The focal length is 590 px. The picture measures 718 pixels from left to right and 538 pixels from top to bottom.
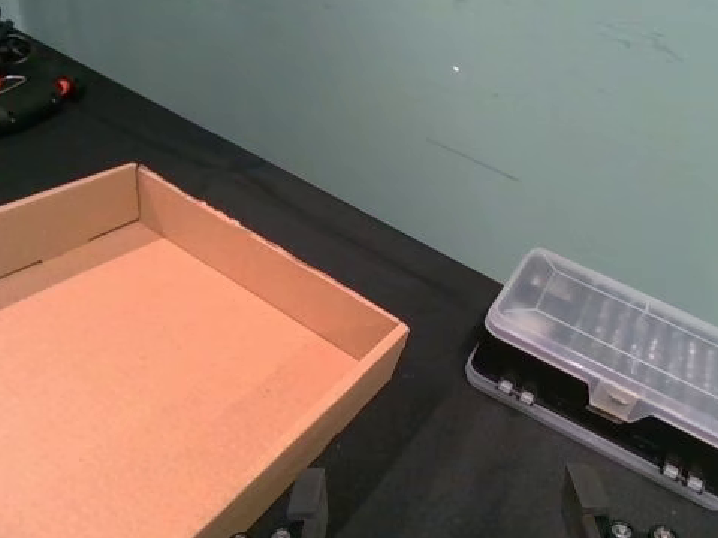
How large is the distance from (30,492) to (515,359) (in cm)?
22.6

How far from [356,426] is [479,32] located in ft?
1.540

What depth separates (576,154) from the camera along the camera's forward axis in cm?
60.3

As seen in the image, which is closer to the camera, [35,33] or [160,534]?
[160,534]

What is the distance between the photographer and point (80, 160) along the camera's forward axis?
429mm

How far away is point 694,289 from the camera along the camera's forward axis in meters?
0.591

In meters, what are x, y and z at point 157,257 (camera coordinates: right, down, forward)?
(-0.120, -0.006, 0.362)

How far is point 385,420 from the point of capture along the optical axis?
299 millimetres

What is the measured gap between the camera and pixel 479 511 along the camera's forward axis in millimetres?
266

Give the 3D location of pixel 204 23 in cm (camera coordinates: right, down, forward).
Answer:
(-20.8, -33.3, 81.6)

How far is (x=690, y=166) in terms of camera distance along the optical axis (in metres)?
0.545

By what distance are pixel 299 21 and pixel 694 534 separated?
0.667 m

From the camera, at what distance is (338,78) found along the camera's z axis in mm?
727

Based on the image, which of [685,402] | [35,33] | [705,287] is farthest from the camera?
[35,33]

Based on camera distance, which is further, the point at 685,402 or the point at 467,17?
the point at 467,17

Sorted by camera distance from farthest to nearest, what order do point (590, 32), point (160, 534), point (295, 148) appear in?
point (295, 148)
point (590, 32)
point (160, 534)

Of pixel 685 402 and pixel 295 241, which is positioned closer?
pixel 685 402

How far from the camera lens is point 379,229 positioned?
432 mm

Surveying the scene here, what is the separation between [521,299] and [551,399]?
0.186 ft

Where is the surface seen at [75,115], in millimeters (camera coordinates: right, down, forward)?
(-221, -120, 477)

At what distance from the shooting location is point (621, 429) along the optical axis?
11.57 inches

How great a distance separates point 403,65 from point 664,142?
0.967ft

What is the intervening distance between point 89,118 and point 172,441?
316 millimetres
